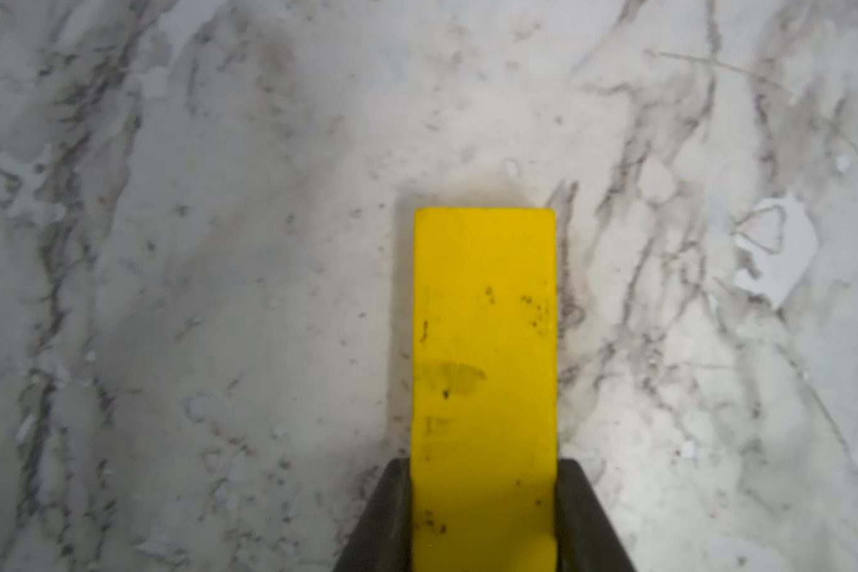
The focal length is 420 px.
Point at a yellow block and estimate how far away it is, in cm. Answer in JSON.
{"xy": [483, 462], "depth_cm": 8.1}
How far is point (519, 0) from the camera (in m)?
0.10
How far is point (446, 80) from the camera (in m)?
0.10
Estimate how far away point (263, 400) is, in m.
0.10
